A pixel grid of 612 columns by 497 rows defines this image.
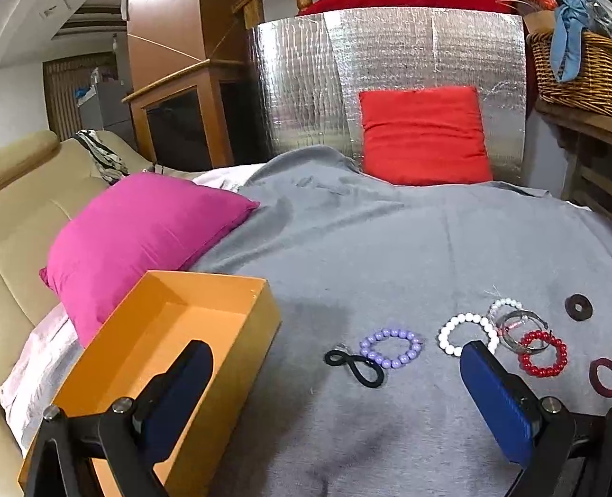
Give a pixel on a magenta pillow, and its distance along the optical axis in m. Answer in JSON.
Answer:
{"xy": [145, 238], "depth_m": 0.410}

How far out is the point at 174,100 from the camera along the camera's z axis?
88.4 cm

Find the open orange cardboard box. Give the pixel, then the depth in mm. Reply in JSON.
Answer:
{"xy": [164, 337], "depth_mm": 337}

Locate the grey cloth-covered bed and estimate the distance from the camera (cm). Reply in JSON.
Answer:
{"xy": [382, 242], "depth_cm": 46.7}

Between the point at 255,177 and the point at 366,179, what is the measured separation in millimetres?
279

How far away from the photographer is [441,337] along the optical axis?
268 mm

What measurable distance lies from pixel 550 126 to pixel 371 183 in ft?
2.67

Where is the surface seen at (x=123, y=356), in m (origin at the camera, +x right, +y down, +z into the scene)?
(-0.245, 0.139, 0.311)

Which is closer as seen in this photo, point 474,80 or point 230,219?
point 230,219

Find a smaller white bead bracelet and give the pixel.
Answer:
[506,306]

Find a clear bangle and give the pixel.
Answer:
[522, 330]

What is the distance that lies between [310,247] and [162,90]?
88.1cm

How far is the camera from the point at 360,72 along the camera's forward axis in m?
0.88

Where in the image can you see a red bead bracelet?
(543, 354)

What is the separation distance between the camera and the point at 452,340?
266 millimetres

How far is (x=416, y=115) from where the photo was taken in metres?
0.81

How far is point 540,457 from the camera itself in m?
0.04

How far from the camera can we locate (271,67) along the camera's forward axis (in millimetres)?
940

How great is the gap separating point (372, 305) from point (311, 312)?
0.08 m

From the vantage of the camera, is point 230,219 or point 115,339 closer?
point 115,339

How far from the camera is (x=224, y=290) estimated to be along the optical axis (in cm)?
33.8

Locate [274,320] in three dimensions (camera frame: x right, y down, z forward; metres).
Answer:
(-0.035, 0.078, 0.313)

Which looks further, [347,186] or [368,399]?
[347,186]
